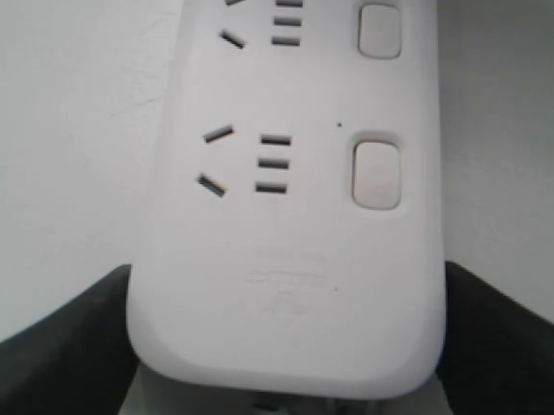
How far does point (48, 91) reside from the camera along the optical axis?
154mm

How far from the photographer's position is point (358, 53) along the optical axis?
0.384 ft

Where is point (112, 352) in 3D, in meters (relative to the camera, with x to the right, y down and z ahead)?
(-0.034, 0.030, 0.100)

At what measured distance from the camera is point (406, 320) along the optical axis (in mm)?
97

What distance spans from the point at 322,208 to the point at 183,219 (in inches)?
1.20

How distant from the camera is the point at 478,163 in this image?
0.148 m

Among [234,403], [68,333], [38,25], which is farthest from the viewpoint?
[38,25]

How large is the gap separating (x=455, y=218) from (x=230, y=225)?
0.076 meters

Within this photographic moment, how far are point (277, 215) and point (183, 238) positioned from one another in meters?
0.021

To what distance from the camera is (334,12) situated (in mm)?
121

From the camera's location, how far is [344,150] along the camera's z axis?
4.26 inches

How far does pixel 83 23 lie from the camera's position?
0.163 meters

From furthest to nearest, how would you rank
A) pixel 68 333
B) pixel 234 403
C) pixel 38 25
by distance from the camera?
pixel 38 25 > pixel 234 403 > pixel 68 333

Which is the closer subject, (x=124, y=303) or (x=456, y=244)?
(x=124, y=303)

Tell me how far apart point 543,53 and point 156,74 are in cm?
13.2

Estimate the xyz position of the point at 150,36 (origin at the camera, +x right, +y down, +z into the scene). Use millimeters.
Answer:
(-44, -59, 161)

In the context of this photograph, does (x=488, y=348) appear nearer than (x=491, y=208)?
Yes

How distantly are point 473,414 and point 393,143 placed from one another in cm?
6.2

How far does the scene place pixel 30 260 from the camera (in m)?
0.137

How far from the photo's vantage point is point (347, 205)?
0.341 ft

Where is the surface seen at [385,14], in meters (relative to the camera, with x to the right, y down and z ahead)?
(0.028, -0.050, 0.121)

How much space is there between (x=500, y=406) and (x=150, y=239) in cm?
7.8
